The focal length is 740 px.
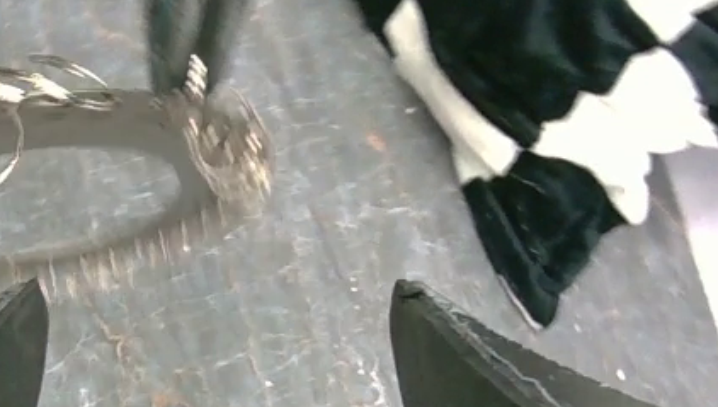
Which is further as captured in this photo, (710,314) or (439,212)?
(710,314)

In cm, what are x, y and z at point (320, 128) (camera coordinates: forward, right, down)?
(59.2, -3.3, -6.0)

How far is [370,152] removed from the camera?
61.1 cm

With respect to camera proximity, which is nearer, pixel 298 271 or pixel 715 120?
pixel 298 271

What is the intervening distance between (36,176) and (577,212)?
0.43 m

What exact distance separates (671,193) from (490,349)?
76.2 centimetres

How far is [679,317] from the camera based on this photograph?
2.437ft

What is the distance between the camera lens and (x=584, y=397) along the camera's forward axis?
0.09 metres

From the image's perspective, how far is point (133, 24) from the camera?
1.746 feet

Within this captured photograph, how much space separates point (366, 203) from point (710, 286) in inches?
15.70

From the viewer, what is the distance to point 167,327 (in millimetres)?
458

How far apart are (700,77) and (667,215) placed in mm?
236

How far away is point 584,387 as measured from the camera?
0.324 ft

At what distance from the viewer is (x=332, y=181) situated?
57.8cm

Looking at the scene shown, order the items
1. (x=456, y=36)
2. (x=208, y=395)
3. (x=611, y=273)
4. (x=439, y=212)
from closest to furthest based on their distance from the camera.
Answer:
(x=208, y=395) < (x=456, y=36) < (x=439, y=212) < (x=611, y=273)

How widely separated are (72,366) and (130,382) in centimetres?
3.7

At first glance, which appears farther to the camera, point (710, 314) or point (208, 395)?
point (710, 314)

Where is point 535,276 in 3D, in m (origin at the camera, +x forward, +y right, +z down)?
(0.629, 0.138, 0.060)

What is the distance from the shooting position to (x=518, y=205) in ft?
2.06

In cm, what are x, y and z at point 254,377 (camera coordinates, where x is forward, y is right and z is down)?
(47.9, -7.0, 11.4)

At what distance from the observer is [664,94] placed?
1.934ft

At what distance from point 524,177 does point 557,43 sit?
0.354 ft

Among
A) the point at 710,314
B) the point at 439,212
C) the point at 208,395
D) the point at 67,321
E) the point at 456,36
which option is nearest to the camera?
the point at 67,321
